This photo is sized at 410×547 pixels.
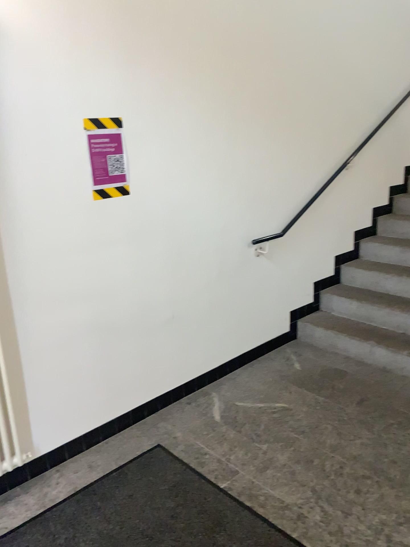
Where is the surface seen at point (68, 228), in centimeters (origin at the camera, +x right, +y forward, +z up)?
(-63, 211, 18)

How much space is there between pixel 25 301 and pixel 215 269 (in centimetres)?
120

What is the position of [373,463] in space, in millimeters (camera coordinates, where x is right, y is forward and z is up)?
(808, 2166, -934)

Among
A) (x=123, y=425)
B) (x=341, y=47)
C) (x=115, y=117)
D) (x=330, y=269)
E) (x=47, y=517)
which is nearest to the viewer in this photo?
(x=47, y=517)

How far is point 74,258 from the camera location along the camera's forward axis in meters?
2.16

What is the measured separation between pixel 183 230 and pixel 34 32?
3.95 feet

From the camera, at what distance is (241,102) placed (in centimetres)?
275

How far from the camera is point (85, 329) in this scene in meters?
2.27

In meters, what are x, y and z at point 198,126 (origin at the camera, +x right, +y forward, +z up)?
(-0.03, 2.55, 0.79)

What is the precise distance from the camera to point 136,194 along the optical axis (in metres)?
2.34

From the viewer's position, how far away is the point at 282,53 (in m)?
2.92

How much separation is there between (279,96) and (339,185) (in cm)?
103

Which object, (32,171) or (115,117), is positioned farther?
(115,117)

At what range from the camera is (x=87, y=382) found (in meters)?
2.33

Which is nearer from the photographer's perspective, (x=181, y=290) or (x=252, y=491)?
(x=252, y=491)

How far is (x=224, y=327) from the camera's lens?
2.99 m

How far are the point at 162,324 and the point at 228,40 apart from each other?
167 cm

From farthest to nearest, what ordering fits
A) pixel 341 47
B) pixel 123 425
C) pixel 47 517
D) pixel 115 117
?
pixel 341 47 → pixel 123 425 → pixel 115 117 → pixel 47 517

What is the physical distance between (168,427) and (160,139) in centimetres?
156

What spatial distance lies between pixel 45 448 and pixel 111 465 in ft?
1.08

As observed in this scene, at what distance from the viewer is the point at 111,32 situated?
2094 millimetres

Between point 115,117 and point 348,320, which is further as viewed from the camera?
point 348,320

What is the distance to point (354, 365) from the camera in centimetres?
309
